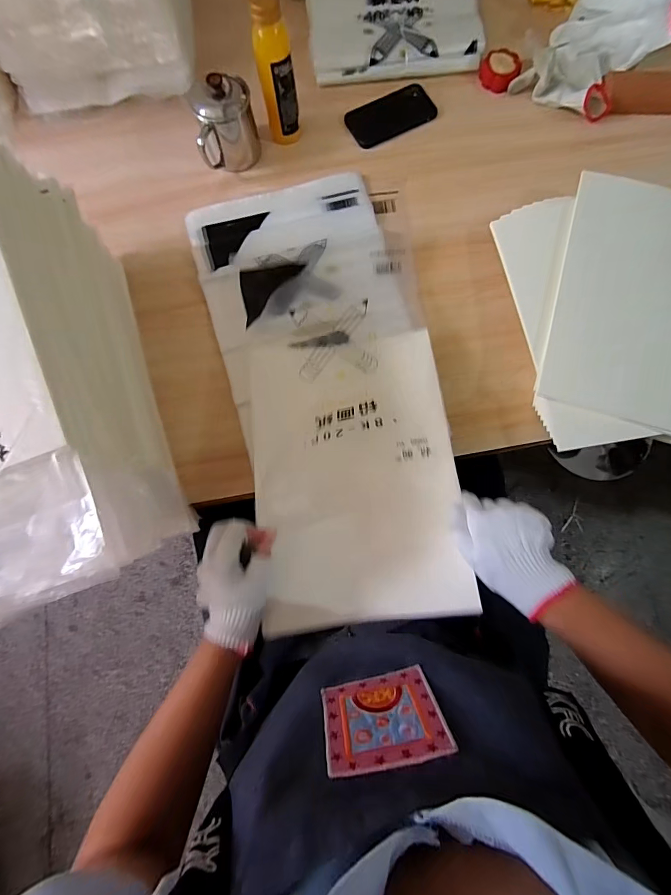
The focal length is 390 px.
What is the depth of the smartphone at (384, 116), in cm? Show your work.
Opposite edges: (350, 133), (430, 98)
Physical size parallel to the image plane ≈ 15.0 cm
Apparent size = √((430 − 350)² + (133 − 98)²) = 87 px
Depth = focal length × physical size / apparent size = 390 × 15.0 / 87 = 67.2 cm
